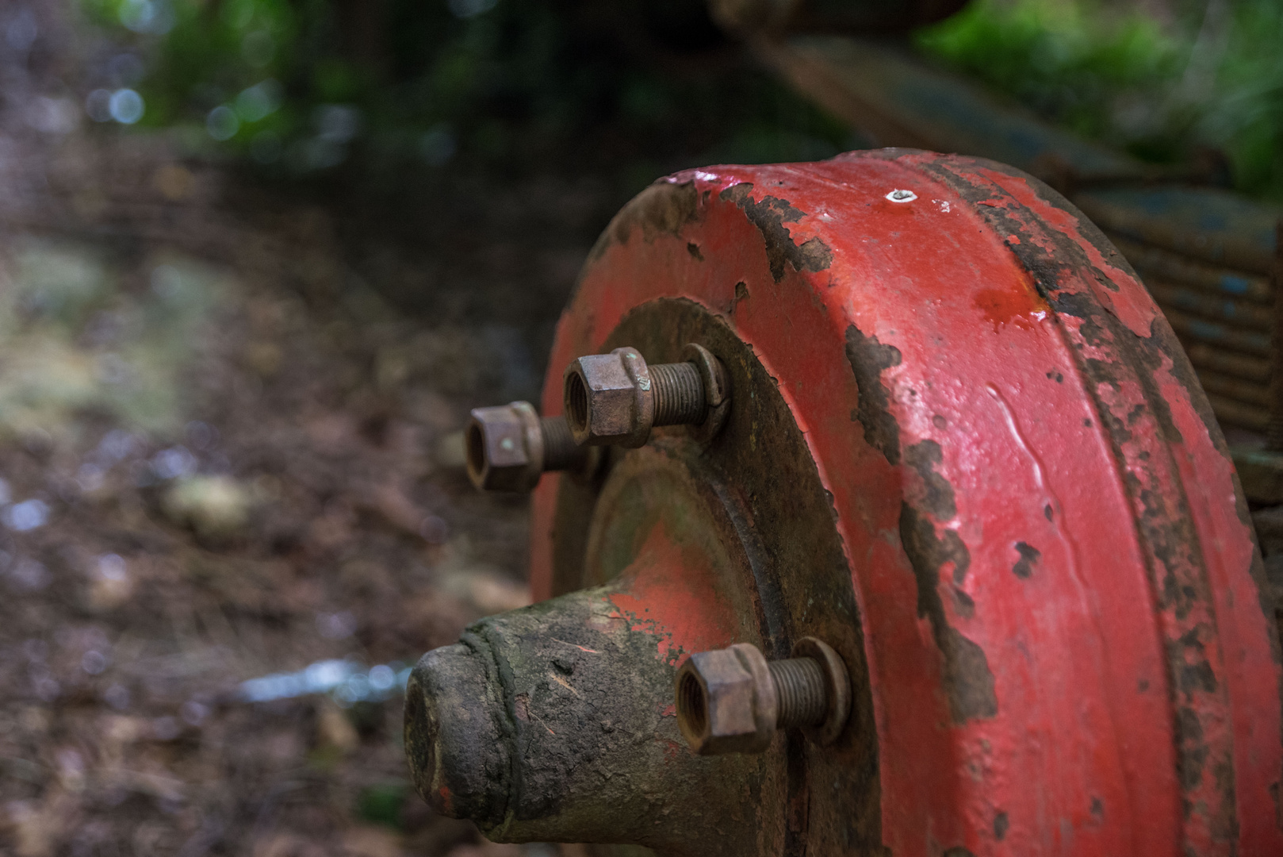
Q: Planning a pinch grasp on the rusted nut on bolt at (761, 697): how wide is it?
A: 2.8 centimetres
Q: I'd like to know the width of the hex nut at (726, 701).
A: 2.8 centimetres
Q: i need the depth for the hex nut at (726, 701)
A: 41.6 centimetres
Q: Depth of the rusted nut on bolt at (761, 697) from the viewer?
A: 41.6 centimetres
